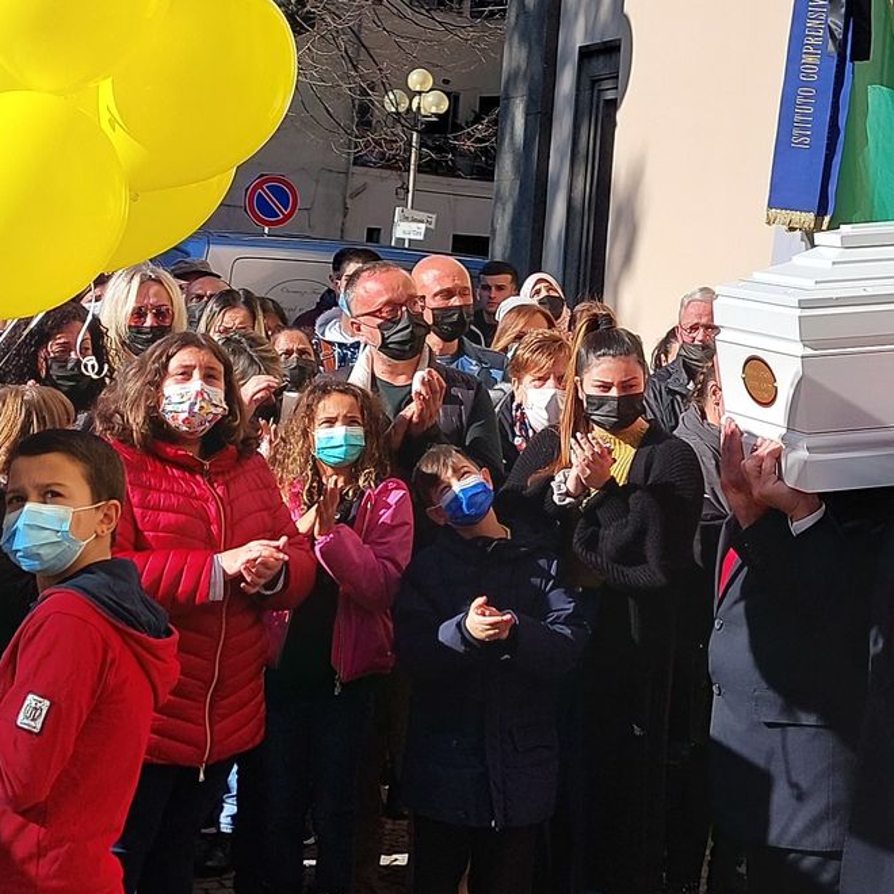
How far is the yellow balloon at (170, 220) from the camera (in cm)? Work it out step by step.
Edges: (108, 268), (233, 170)
Physical size: about 39.8 cm
Size in pixels = sqrt((233 - 108)^2 + (268 - 170)^2) = 159 px
Focal length: about 1860 px
Distance = focal length * physical size / size in pixels = 1860 * 39.8 / 159 = 465.6 cm
